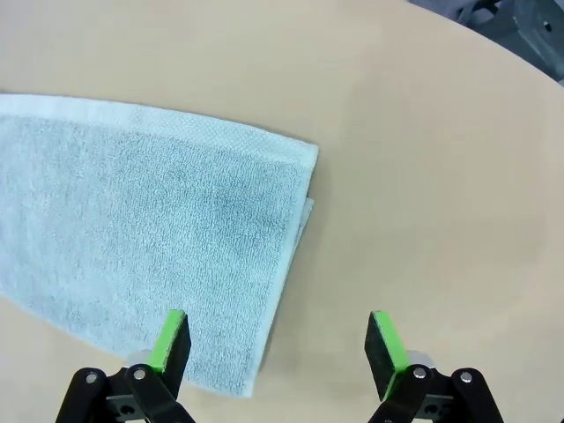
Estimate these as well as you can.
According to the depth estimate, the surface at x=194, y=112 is 186 mm from the camera.
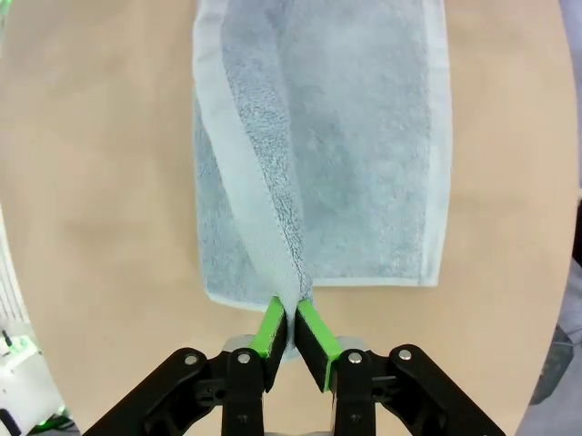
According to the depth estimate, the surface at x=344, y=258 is 251 mm from the camera.
